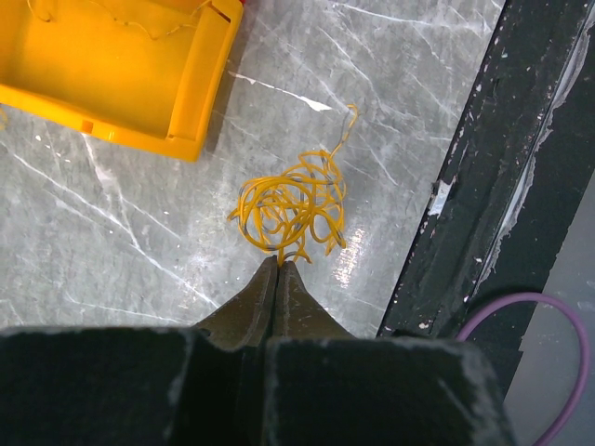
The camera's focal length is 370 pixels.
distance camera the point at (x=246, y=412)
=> Approximately 61 mm.
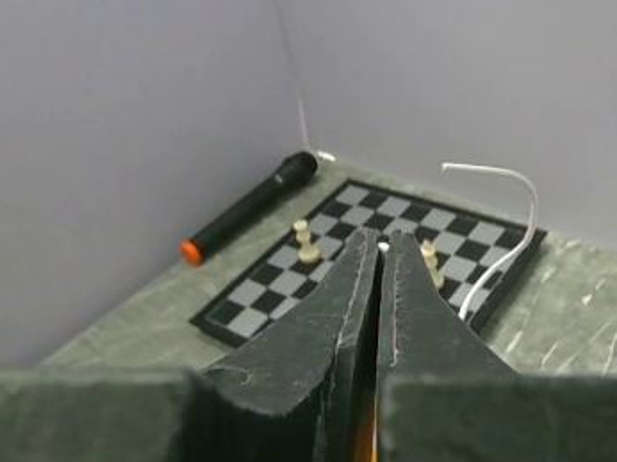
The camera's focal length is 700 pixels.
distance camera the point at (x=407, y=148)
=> Approximately 988 mm.
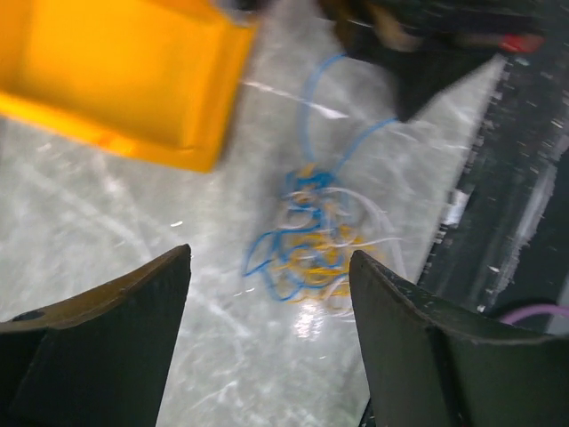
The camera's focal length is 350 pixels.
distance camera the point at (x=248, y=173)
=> Approximately 280 mm.
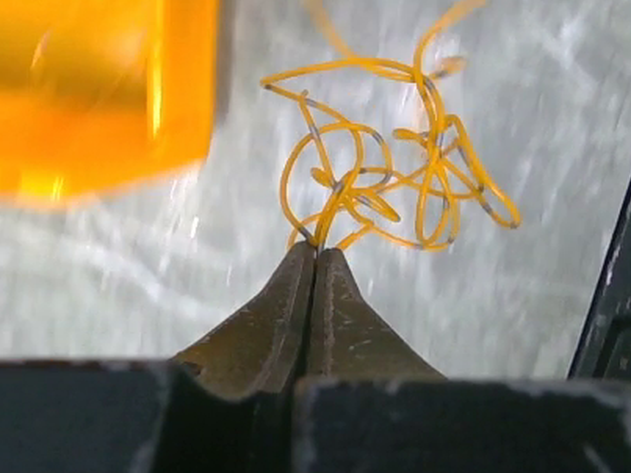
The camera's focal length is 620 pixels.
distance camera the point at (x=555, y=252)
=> Approximately 301 mm.
